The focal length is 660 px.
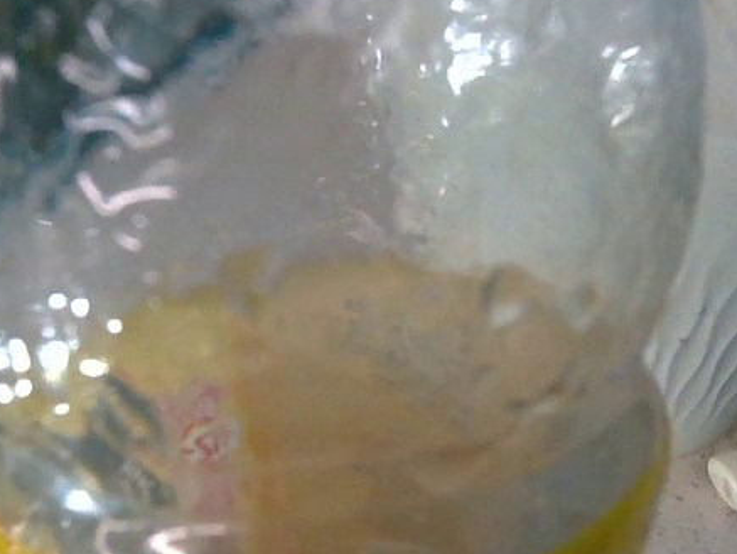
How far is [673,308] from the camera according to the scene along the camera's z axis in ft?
0.878

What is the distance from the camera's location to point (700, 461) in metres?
0.383

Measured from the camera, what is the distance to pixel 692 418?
0.344m

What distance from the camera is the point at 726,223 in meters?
0.226

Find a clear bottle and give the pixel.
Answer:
(306, 328)

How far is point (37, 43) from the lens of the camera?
182mm

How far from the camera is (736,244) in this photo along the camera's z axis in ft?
0.771

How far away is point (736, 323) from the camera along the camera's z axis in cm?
27.6

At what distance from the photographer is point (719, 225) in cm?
22.8
